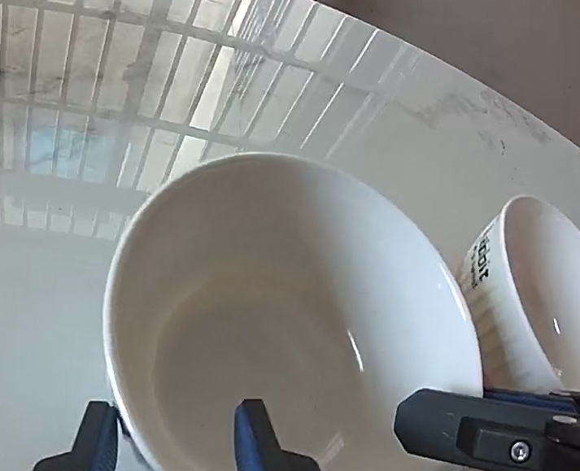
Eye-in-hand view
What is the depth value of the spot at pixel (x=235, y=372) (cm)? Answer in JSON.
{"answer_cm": 16.3}
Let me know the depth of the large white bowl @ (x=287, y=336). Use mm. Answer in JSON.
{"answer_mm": 178}
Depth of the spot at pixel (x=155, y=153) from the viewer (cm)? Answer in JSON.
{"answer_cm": 21.6}
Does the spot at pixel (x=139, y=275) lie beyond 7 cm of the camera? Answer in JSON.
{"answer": true}
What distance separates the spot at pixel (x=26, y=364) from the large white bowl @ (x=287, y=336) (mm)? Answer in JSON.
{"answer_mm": 92}
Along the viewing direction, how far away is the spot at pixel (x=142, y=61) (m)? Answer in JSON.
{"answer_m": 0.250}
